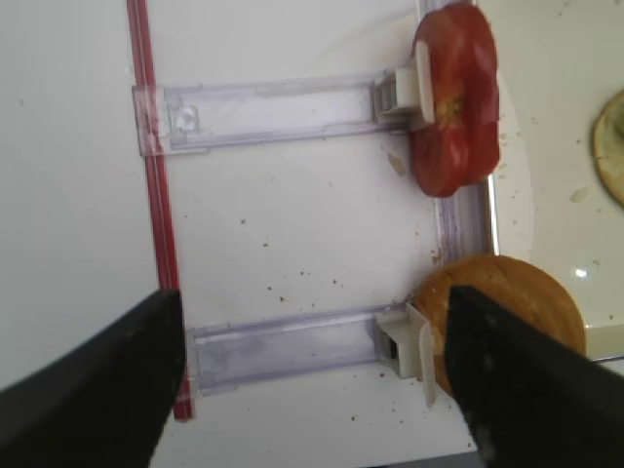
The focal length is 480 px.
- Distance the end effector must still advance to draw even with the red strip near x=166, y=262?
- Around 141 mm
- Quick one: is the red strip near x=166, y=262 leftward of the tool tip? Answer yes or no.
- Yes
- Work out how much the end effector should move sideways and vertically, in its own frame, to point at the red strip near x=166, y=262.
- Left by 83 mm / down by 57 mm
